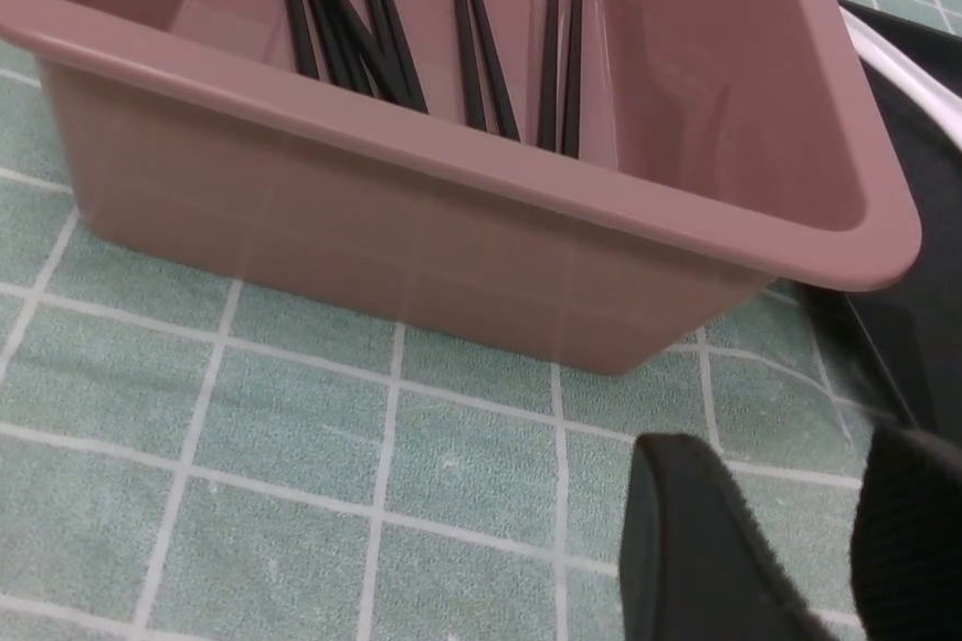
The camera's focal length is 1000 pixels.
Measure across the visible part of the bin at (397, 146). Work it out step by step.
Physical size ≈ 20.9 cm
Edges: (53, 111), (877, 111)
Apparent size = 877 − 53 = 824 px
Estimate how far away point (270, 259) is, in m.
0.265
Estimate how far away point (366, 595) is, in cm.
22.6
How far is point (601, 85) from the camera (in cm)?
40.6
